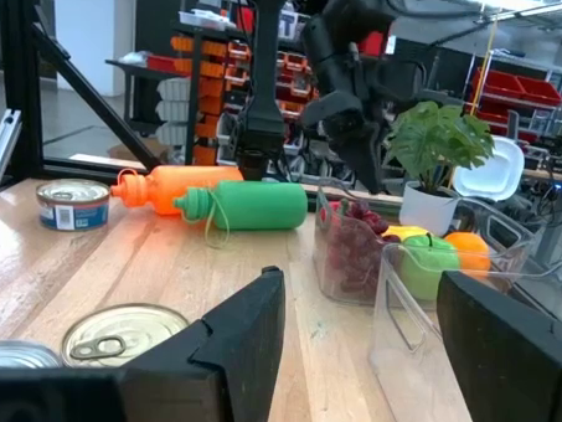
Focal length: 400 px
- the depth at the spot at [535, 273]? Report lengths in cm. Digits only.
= 49.5
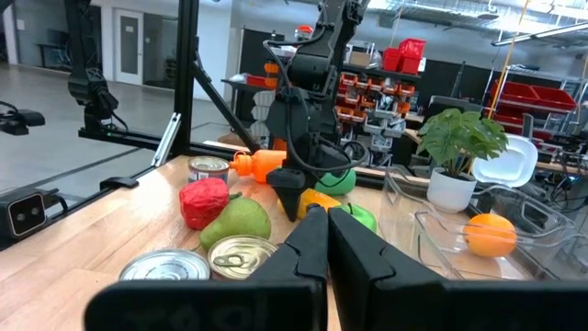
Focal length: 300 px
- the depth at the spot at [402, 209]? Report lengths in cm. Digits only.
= 45.2
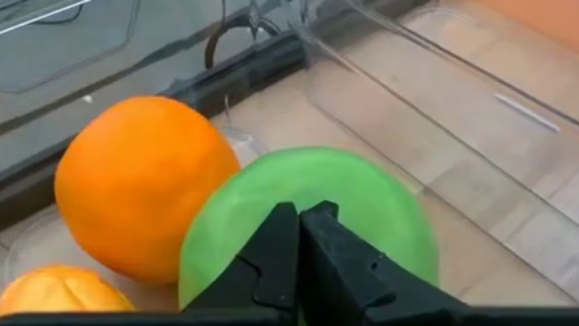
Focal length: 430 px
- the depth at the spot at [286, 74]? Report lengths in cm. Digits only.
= 28.5
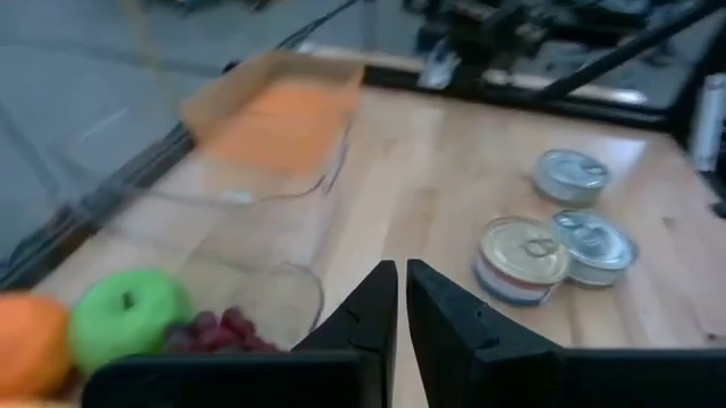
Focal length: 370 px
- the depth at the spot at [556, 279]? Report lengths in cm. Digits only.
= 33.2
